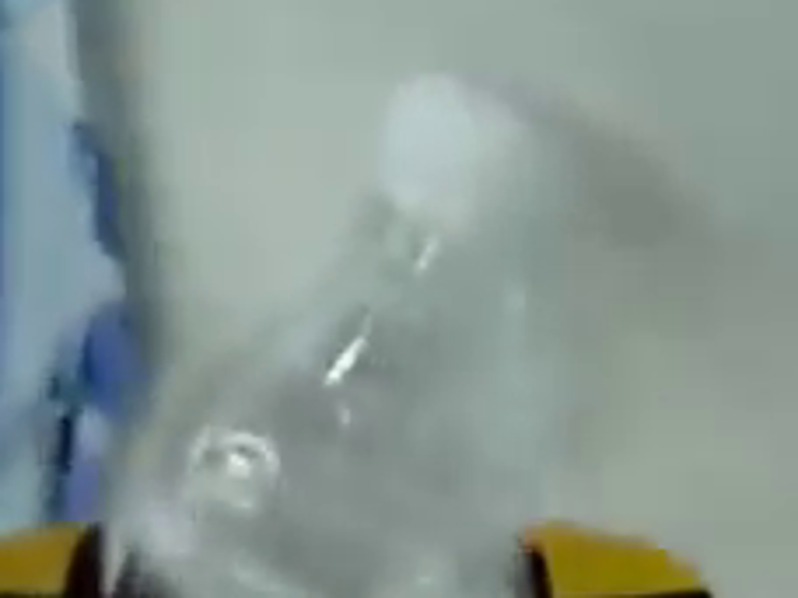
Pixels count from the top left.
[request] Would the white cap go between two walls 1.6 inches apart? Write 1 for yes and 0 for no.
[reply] 1
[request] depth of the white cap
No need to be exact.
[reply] approximately 5 inches
